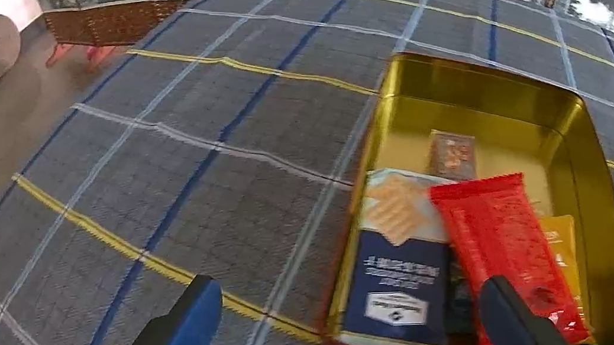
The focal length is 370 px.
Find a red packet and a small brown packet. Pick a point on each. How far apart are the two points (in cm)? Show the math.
Red packet: pixel (505, 234), depth ≈ 18.1 cm
Small brown packet: pixel (451, 152), depth ≈ 25.5 cm
Gap in the image plane ≈ 5.0 cm
Depth gap = 25.5 - 18.1 = 7.4 cm
Total distance = sqrt(gap in the image plane^2 + depth gap^2) = sqrt(5.0^2 + 7.4^2) = 8.9 cm
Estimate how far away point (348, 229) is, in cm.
19.4
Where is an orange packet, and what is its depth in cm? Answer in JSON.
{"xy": [558, 234], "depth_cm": 19.3}
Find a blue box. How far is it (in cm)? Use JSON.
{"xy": [400, 282], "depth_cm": 18.1}
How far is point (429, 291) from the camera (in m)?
0.178
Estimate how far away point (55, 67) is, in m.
1.537
